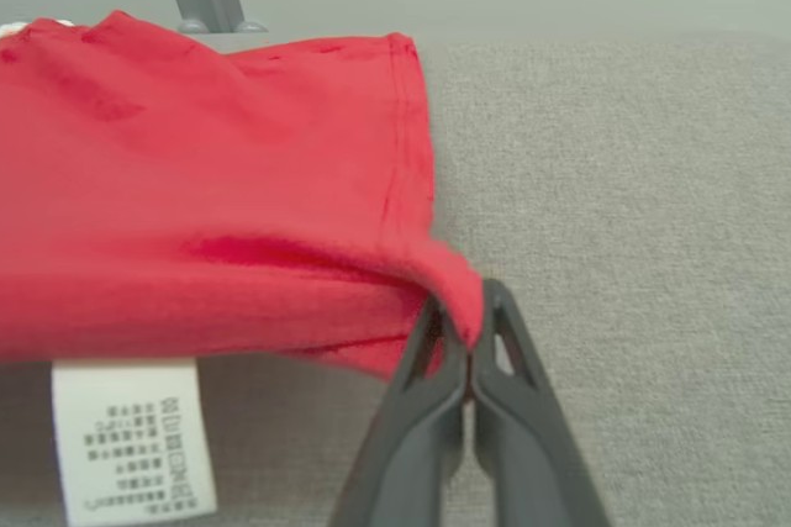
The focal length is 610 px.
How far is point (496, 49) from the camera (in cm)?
39.8
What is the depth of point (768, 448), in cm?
20.2
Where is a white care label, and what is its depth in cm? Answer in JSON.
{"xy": [133, 443], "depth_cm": 10.4}
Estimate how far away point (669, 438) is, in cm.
20.3
